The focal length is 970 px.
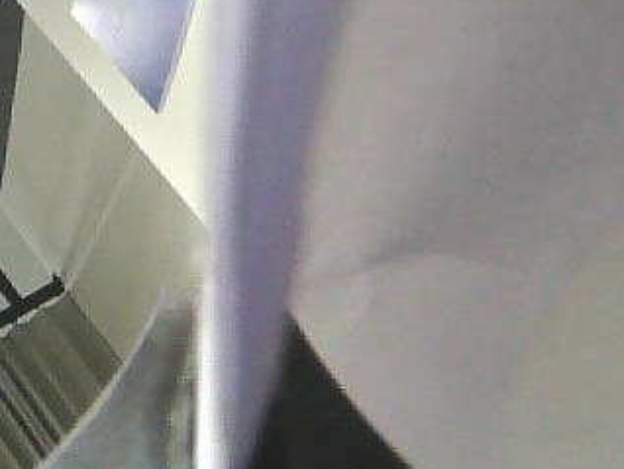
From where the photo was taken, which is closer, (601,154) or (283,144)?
(283,144)

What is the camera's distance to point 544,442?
31.1 centimetres

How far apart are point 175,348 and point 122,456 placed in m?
0.021

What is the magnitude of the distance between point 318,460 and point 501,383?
22.0cm

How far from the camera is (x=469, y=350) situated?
27.7 centimetres

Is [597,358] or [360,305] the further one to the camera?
[597,358]

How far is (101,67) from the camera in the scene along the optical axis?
1.860 m

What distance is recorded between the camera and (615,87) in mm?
227

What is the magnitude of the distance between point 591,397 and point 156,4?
1.435 m

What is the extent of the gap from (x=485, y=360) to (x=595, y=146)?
0.076 meters

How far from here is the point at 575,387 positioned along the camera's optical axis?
301mm

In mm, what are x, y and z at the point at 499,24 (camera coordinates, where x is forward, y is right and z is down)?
(222, 42, -48)

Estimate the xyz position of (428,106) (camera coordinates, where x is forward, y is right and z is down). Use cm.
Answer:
(22.6, 2.7, -3.0)

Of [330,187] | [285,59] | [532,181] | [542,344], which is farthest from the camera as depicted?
[542,344]

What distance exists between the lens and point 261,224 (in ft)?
0.506

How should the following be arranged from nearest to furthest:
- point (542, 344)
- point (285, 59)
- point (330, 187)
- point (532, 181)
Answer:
point (285, 59), point (330, 187), point (532, 181), point (542, 344)

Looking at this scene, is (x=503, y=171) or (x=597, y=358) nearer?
(x=503, y=171)

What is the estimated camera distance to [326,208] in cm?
21.6

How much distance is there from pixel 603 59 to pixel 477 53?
2.8 centimetres

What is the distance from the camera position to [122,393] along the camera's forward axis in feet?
0.317

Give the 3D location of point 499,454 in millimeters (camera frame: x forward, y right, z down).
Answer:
(311, 55, 65)

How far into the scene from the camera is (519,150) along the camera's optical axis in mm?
231
